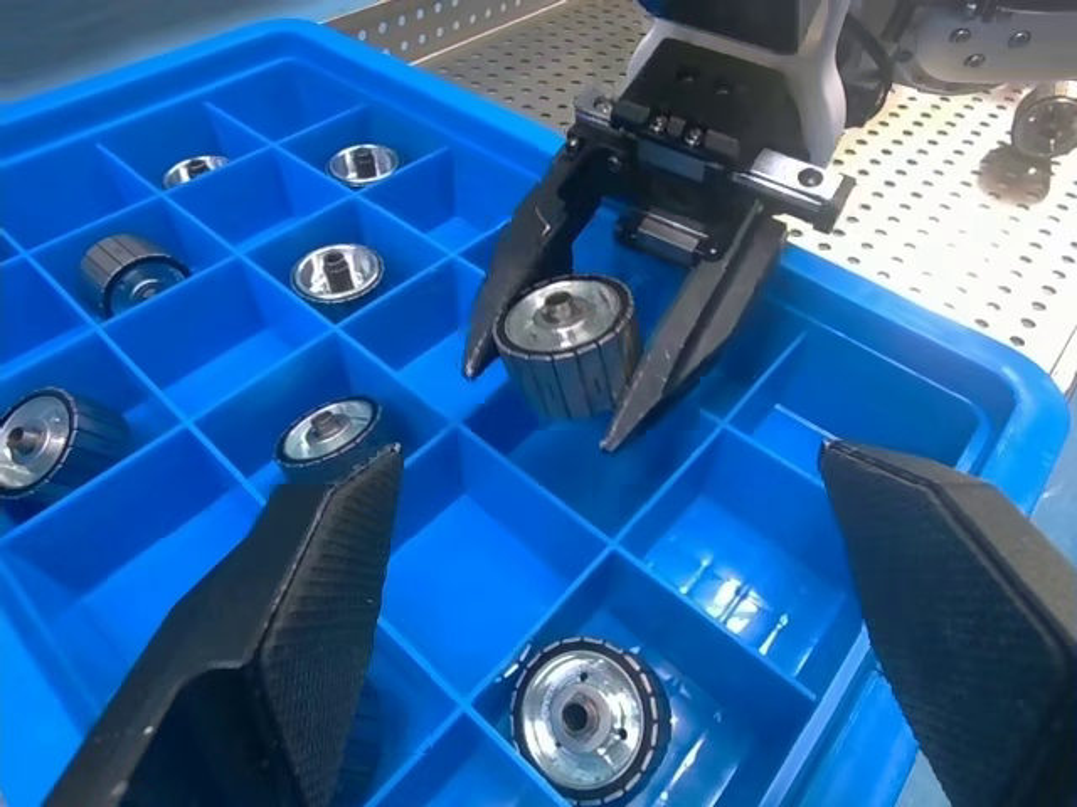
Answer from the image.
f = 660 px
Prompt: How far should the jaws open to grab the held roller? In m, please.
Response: roughly 0.033 m

